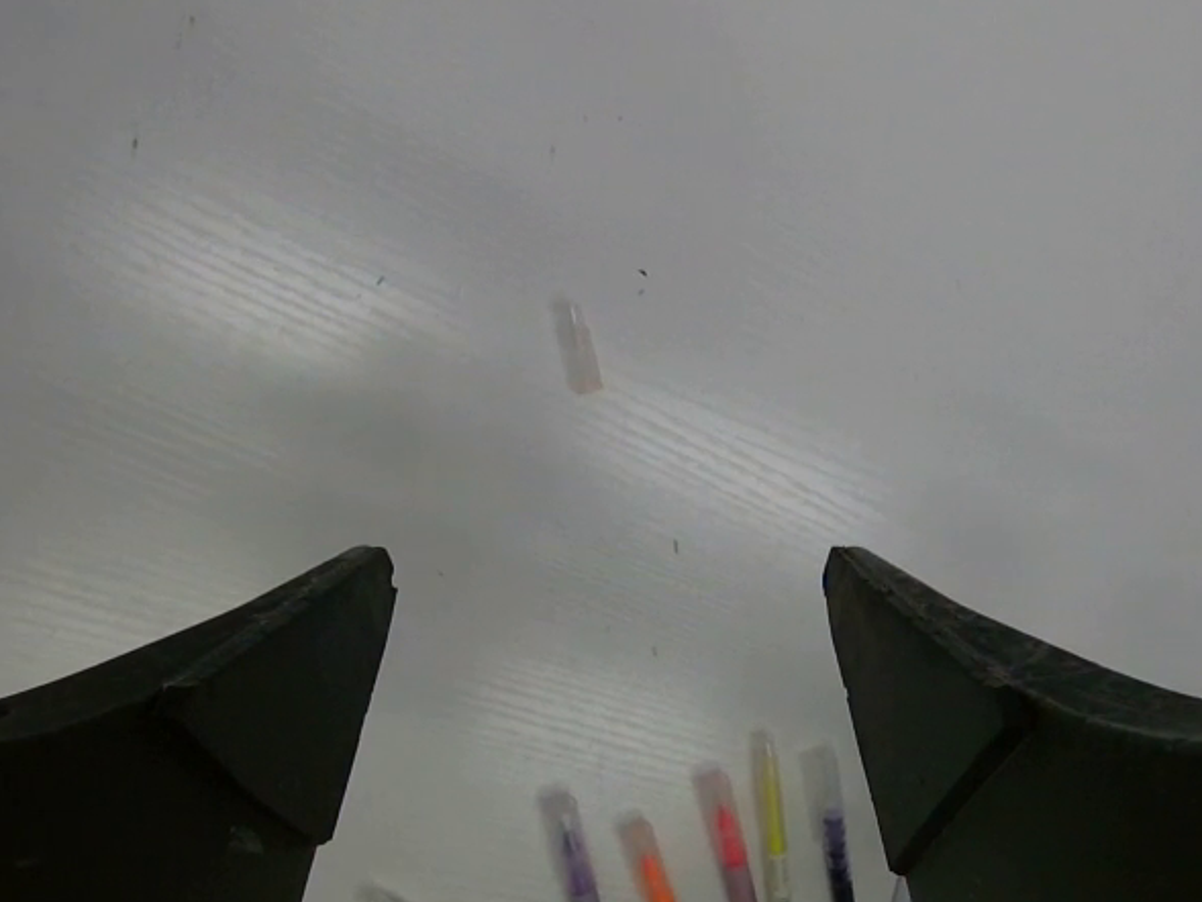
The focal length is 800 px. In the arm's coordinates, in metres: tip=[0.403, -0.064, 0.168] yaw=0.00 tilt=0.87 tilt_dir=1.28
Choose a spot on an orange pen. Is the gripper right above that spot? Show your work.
Orange pen: at (635, 831)
Spot straight below the gripper: (491, 492)
Offset right in the image: about 0.057 m
Offset up in the image: about -0.142 m
Image right, in the arm's axes = (cos(yaw), sin(yaw)) = (cos(0.00), sin(0.00)) = (1.000, 0.000)
Image up, in the arm's axes = (-sin(yaw), cos(yaw)) = (0.000, 1.000)
Move = offset right * image right + offset up * image up = 0.057 * (1.000, 0.000) + (-0.142) * (0.000, 1.000) = (0.057, -0.142) m
Target = tip + move = (0.403, -0.064) + (0.057, -0.142) = (0.460, -0.206) m
Distance to move = sqrt(0.057^2 + (-0.142)^2) = 0.153 m
Lined up (within 0.02 m)? 0.153 >= 0.02, so no
